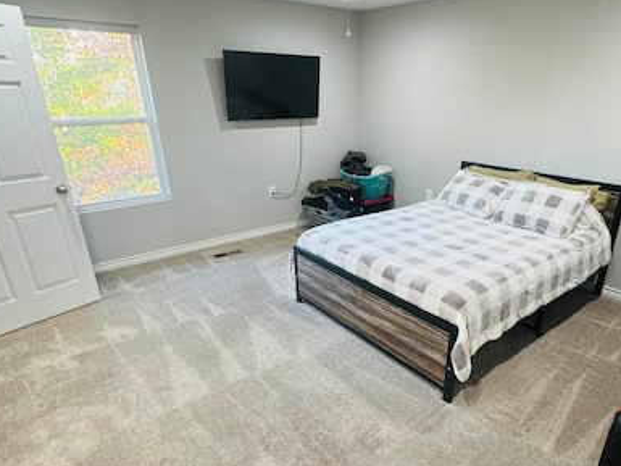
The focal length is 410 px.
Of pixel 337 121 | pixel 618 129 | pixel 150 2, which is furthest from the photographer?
pixel 337 121

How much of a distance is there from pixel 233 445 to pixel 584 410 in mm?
1792

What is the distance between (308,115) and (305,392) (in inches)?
130

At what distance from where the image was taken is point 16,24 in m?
2.94

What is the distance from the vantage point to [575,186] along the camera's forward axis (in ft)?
9.90

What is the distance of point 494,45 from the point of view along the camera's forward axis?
3.57m

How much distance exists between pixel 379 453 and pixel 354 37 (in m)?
4.52

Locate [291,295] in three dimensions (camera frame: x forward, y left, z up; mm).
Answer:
(3327, 128, -534)

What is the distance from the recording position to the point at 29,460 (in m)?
1.92

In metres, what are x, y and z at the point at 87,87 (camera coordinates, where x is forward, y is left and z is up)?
(3.73, 1.74, 1.13)

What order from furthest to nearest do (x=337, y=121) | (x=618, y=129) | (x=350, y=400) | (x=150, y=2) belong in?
(x=337, y=121) > (x=150, y=2) > (x=618, y=129) > (x=350, y=400)

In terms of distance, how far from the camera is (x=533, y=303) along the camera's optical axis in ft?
7.54

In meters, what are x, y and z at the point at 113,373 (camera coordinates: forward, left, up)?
(2.50, 1.13, -0.85)

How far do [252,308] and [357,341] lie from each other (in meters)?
0.91

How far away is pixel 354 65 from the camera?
4.98 metres

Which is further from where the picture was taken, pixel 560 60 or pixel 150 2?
pixel 150 2

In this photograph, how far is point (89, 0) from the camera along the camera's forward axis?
11.6 ft

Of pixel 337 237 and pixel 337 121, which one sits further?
pixel 337 121

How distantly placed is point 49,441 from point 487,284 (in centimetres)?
232

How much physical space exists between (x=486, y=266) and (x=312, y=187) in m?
2.88

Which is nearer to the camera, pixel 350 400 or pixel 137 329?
pixel 350 400

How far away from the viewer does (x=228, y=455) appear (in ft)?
6.02

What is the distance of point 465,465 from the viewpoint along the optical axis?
64.4 inches
